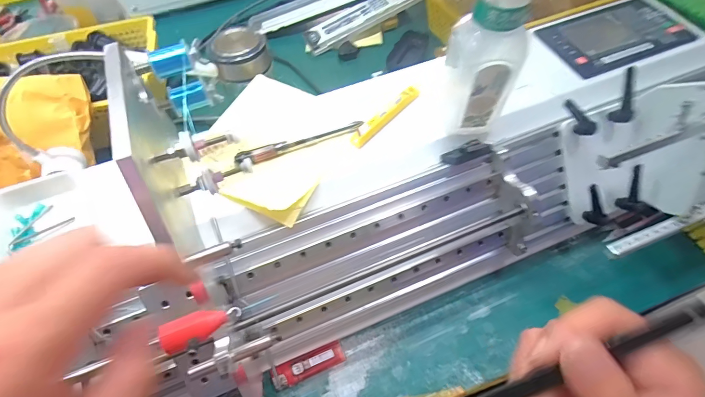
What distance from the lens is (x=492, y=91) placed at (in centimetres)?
32.8

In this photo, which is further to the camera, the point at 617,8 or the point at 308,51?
the point at 308,51

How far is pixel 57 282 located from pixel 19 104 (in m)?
0.46

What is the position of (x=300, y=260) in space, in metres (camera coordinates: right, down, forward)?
(-0.048, 0.057, 0.338)

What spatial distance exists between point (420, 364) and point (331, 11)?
2.169 ft

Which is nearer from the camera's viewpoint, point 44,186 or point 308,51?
point 44,186

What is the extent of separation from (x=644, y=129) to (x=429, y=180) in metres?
0.24

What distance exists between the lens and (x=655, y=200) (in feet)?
1.34

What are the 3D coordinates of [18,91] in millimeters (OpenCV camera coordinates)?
(-413, -132, 450)

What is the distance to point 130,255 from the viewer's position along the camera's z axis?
162 mm

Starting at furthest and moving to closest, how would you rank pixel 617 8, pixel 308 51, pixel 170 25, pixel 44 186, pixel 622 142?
pixel 170 25 → pixel 308 51 → pixel 617 8 → pixel 622 142 → pixel 44 186

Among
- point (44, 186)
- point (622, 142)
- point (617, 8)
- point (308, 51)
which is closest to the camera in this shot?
point (44, 186)

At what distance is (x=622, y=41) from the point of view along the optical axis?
1.412ft

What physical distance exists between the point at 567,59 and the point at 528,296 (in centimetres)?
27.5

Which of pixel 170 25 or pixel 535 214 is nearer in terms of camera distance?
pixel 535 214

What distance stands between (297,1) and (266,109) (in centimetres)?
47.5

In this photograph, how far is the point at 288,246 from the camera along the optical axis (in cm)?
34.5

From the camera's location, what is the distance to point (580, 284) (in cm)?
41.6

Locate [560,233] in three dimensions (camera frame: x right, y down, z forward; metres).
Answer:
(0.245, 0.042, 0.431)

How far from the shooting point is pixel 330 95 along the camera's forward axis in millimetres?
412

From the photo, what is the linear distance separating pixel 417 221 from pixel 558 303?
0.659 feet

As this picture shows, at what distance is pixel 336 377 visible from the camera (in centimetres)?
38.3

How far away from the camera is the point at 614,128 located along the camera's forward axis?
0.39 m
